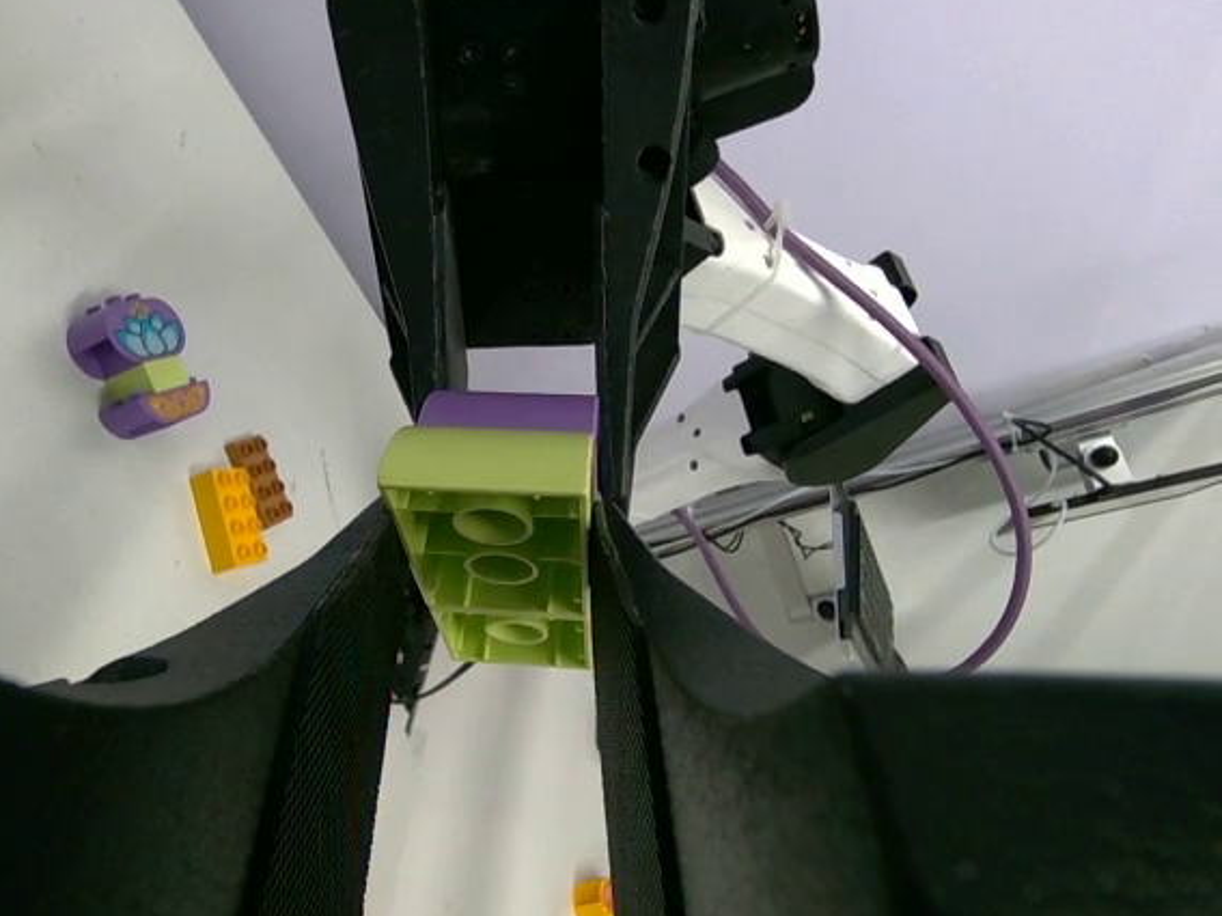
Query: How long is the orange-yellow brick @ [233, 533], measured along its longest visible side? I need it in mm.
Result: It's about 61 mm long.
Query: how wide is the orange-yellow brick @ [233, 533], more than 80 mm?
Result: No.
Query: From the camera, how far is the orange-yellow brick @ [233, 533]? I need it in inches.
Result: Looks like 20.8 in.
